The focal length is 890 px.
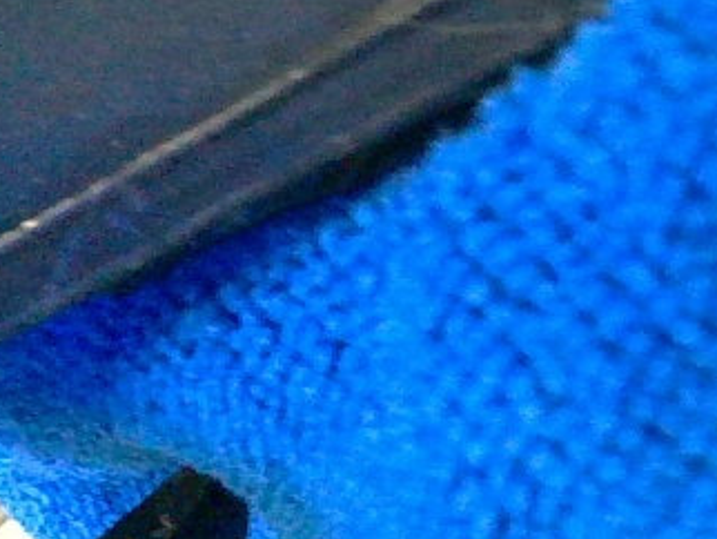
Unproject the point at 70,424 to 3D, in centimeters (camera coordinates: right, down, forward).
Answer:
(-2.5, 1.4, 8.3)

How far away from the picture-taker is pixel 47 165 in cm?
5.9

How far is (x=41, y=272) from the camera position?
0.063m

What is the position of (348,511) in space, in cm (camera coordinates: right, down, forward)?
(-0.1, 1.8, 6.9)

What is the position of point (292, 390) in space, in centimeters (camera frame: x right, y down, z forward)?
(-0.4, 0.9, 6.5)

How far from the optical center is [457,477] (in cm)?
6.1

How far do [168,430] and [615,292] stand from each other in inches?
1.56

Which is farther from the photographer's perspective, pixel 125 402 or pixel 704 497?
pixel 125 402

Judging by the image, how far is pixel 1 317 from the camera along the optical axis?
6.5cm

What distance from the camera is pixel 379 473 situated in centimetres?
6.5

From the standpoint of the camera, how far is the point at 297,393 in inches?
2.55

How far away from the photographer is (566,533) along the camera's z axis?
0.194ft

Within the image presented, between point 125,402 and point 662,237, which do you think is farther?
point 125,402

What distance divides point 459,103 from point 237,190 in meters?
0.015

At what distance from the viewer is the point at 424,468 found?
0.062 m

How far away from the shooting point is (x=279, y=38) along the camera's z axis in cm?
5.4

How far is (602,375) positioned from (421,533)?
2.0 cm
